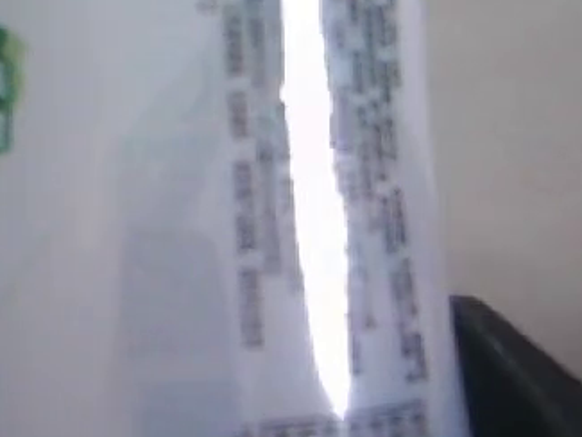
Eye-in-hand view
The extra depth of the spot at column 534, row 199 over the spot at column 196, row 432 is 248 mm.
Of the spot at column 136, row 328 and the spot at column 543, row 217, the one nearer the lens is the spot at column 136, row 328.
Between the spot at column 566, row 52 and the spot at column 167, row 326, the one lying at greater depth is the spot at column 566, row 52.
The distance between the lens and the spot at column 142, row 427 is 72 mm.
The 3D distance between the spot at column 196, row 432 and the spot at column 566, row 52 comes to 284 mm.
